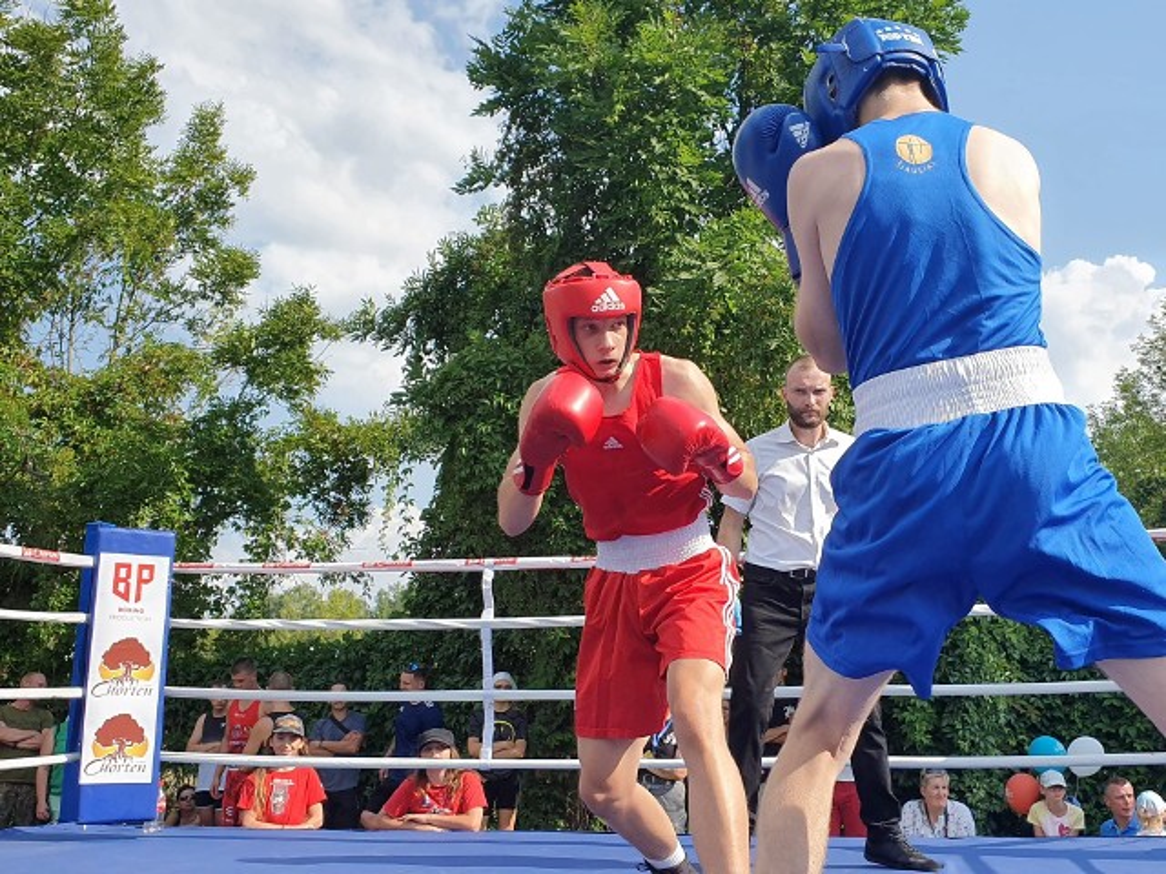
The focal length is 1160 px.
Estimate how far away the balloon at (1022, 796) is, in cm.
629.7
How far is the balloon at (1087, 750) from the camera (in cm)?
644.9
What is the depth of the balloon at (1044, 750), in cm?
665.2
